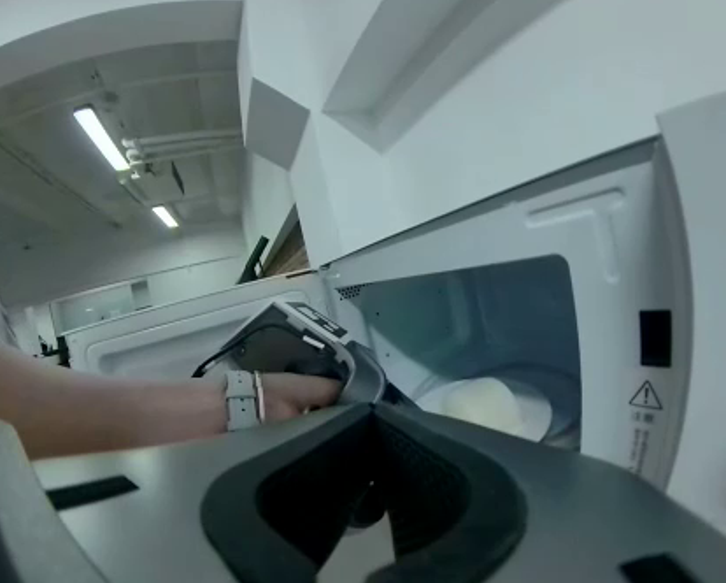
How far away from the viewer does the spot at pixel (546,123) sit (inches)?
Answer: 12.7
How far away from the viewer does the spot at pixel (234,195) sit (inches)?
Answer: 178.6
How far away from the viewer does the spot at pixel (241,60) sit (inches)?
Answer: 31.3
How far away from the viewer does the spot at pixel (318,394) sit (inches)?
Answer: 6.6
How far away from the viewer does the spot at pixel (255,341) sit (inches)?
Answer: 7.7
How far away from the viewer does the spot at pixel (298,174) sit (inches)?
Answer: 35.9
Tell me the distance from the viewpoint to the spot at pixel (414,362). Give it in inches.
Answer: 16.2
